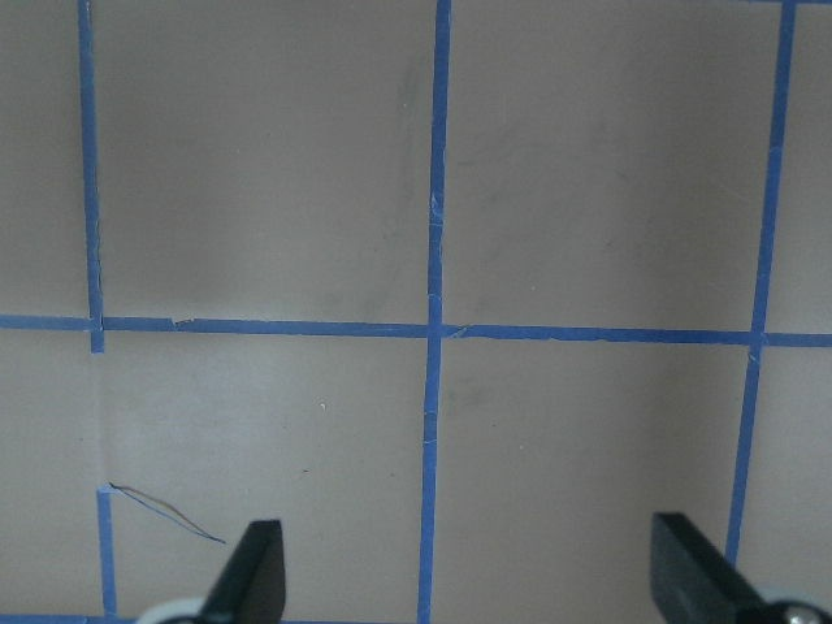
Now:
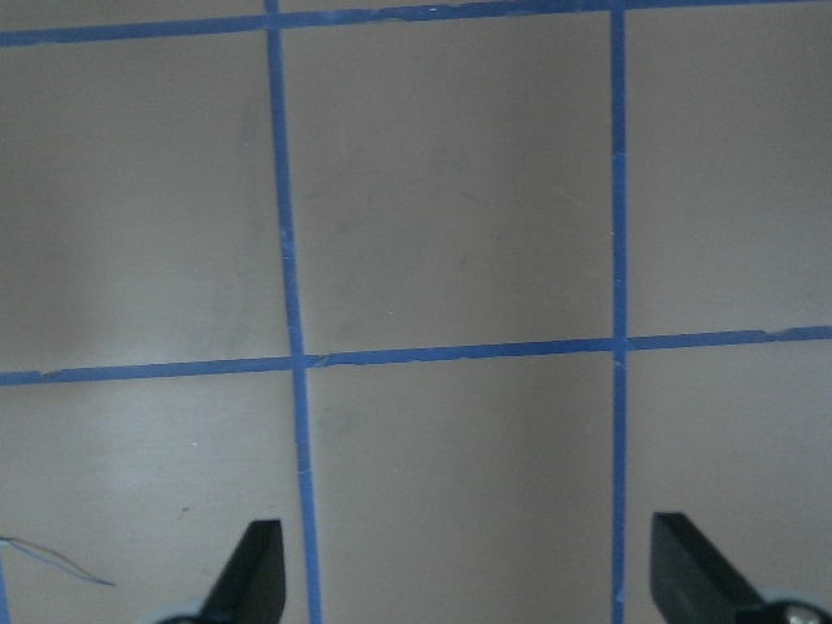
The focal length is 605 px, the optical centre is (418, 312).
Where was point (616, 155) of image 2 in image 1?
[774, 148]
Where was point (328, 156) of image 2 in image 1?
[487, 126]
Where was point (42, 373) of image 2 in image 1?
[175, 322]
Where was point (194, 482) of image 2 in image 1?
[316, 444]
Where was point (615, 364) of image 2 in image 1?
[750, 359]
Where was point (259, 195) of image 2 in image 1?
[414, 159]
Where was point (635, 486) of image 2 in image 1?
[755, 482]
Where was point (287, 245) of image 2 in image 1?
[437, 212]
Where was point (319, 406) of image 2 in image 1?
[450, 376]
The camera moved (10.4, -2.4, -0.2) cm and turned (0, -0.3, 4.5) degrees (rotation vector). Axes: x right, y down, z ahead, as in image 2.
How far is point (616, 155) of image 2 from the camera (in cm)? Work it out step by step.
In image 1: (774, 148)
Lens distortion: small
With the camera's turn undone = (774, 148) rotated by (0, 0.3, -4.5) degrees = (764, 120)
Shift in x = 764 − 616 = 148 px
Pixels from centre = 764 − 418 = 346 px
Depth = (focal length × move right − pixels from centre × move ahead) ÷ shift = (605 × 10.4 − 346 × (-0.2)) ÷ 148 = (6292 − (-69.2)) ÷ 148 = 6361.2 ÷ 148 = 43.0 cm
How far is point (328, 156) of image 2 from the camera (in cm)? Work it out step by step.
In image 1: (487, 126)
Lens distortion: small
With the camera's turn undone = (487, 126) rotated by (0, 0.3, -4.5) degrees = (475, 121)
Shift in x = 475 − 328 = 147 px
Pixels from centre = 475 − 418 = 57 px
Depth = (focal length × move right − pixels from centre × move ahead) ÷ shift = (605 × 10.4 − 57 × (-0.2)) ÷ 147 = (6292 − (-11.4)) ÷ 147 = 6303.4 ÷ 147 = 42.9 cm
